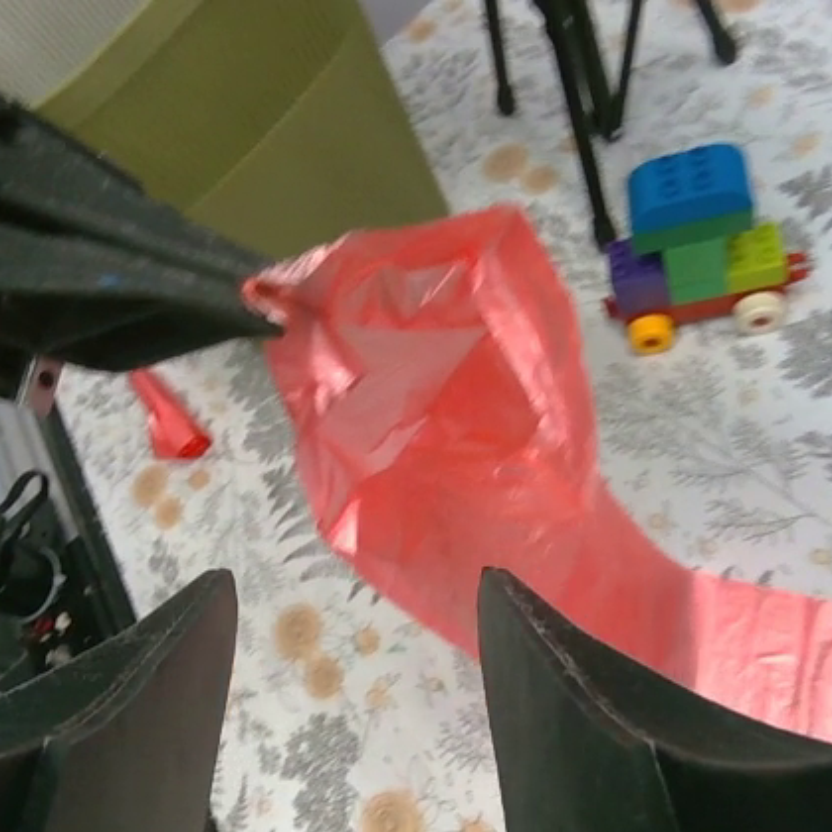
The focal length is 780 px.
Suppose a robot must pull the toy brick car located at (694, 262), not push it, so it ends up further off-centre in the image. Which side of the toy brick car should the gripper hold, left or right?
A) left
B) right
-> B)
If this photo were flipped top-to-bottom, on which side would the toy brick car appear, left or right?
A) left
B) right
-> B)
